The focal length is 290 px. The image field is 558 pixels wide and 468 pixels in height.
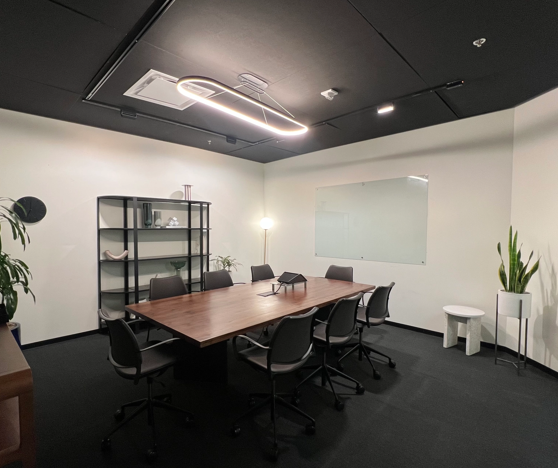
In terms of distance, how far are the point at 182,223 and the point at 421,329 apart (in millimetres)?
4392

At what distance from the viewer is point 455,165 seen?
403 centimetres

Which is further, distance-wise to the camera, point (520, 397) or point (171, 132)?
point (171, 132)

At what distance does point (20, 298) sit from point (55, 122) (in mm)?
2382

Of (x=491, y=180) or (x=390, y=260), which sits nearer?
(x=491, y=180)

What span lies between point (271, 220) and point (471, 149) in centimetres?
389

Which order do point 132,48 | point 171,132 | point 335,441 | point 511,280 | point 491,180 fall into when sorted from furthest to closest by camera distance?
point 171,132, point 491,180, point 511,280, point 132,48, point 335,441

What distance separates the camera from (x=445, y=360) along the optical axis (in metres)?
3.38

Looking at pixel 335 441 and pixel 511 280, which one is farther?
pixel 511 280

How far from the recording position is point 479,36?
2200 mm

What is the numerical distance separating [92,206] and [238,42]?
338 centimetres

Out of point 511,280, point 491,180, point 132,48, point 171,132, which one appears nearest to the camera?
point 132,48

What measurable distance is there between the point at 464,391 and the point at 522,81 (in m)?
3.12

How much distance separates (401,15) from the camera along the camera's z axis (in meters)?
2.03

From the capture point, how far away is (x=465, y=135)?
3934 mm

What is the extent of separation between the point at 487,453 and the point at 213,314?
7.46 feet

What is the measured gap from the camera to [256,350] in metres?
2.49

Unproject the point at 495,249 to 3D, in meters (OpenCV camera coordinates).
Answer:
(2.81, 0.21, 3.66)

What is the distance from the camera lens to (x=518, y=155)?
348 centimetres

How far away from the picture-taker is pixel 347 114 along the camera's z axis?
382cm

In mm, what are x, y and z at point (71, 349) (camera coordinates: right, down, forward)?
(-2685, 1510, 3810)

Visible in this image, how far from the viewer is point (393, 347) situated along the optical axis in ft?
12.5

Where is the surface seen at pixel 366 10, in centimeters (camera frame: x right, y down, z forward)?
(60, -152, 199)
